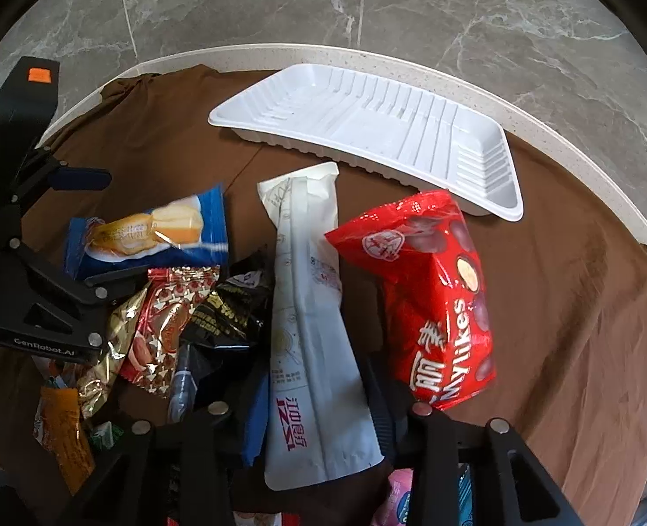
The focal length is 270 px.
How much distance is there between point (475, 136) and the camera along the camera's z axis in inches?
10.84

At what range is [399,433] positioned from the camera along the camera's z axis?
0.208 feet

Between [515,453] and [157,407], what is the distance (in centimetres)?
16.5

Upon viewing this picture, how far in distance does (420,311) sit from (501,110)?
32.0 cm

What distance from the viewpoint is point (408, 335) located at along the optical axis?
0.369 feet

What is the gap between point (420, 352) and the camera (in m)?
0.106

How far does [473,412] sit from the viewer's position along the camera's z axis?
11.9cm

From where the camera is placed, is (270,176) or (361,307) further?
(270,176)

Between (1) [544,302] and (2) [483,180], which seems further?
(2) [483,180]

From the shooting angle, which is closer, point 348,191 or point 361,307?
point 361,307

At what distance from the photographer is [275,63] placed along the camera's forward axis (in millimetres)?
320

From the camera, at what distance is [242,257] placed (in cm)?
16.6

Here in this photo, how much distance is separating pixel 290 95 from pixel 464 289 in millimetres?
312

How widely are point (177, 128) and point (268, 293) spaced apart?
0.865ft

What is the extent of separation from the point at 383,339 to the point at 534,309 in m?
0.128

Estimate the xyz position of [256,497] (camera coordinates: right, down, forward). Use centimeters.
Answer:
(-3.3, 11.5, 9.2)

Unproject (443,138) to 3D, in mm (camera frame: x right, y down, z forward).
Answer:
(137, -146, 264)

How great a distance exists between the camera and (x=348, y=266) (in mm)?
166

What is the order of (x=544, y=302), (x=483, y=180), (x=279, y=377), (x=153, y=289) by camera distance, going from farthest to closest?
(x=483, y=180) → (x=544, y=302) → (x=153, y=289) → (x=279, y=377)

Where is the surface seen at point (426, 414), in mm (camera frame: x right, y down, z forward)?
(32, 45, 68)

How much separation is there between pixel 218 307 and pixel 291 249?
4.4 centimetres

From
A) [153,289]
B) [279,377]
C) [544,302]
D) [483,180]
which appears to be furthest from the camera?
[483,180]

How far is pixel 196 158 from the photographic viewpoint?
0.222 meters
